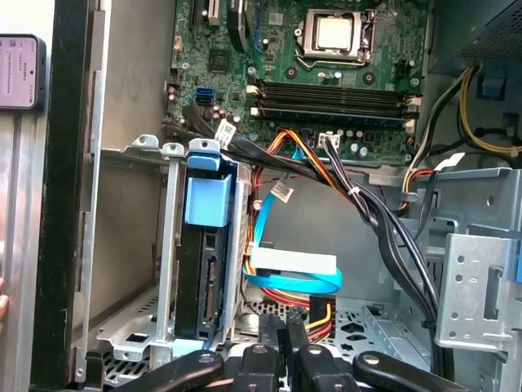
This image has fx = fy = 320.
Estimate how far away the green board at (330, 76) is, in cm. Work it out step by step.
Physical size ≈ 24.2 cm
Edges: (172, 64), (421, 84)
Size in pixels = √((421 - 172)² + (84 - 64)²) = 250 px
Distance = focal length × physical size / size in pixels = 320 × 24.2 / 250 = 31.0 cm
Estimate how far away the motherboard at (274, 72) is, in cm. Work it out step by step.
Physical size ≈ 24.3 cm
Edges: (171, 64), (421, 84)
Size in pixels = √((421 - 171)² + (84 - 64)²) = 251 px
Distance = focal length × physical size / size in pixels = 320 × 24.3 / 251 = 31.0 cm
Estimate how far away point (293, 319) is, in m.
0.15
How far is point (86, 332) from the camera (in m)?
0.18
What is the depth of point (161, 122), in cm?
31.1
